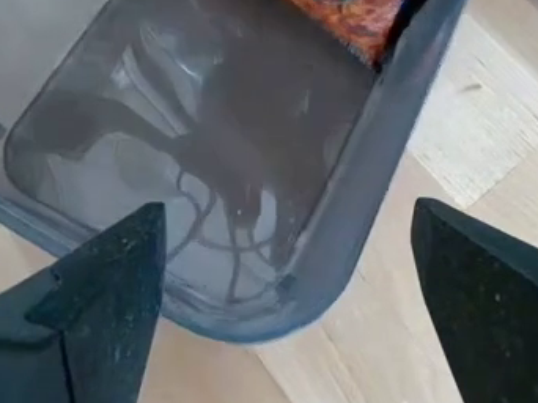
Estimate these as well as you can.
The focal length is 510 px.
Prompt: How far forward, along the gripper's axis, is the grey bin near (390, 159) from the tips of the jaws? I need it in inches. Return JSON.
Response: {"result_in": 3.4}

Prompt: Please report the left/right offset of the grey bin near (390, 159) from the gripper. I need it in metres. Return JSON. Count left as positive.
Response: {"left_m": -0.049}

